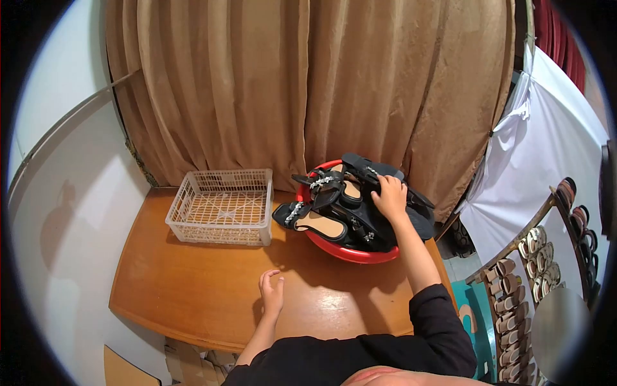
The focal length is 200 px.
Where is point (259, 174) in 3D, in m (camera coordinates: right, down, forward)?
(-0.244, -0.074, 0.882)

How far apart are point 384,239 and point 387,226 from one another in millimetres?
39

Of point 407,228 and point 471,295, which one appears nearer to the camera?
point 407,228

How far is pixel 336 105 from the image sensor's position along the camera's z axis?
2.295ft

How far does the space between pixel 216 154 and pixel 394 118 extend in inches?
30.35

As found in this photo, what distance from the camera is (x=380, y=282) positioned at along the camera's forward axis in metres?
0.666

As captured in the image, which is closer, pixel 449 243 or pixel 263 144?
pixel 263 144

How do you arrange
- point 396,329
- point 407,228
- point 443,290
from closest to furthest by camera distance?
point 443,290
point 407,228
point 396,329

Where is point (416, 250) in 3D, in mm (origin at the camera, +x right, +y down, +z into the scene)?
(231, 133, 385)

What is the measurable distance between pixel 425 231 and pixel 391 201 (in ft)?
0.592

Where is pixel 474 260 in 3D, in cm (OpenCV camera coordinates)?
(169.2, 72.8, 147.1)

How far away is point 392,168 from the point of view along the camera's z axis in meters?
0.815

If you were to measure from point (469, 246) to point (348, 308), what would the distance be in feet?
4.647

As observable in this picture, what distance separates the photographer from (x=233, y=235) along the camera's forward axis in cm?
71.7

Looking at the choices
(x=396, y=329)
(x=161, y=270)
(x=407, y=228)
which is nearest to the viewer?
(x=407, y=228)

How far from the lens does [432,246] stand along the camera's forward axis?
30.00 inches

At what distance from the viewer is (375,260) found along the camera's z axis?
54.4 centimetres

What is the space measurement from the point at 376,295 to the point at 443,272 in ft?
1.144

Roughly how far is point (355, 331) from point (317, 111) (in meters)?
0.774

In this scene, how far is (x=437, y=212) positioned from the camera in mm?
955

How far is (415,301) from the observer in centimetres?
32.7

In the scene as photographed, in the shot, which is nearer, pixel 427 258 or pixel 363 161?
pixel 427 258

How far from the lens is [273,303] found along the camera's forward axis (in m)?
0.411
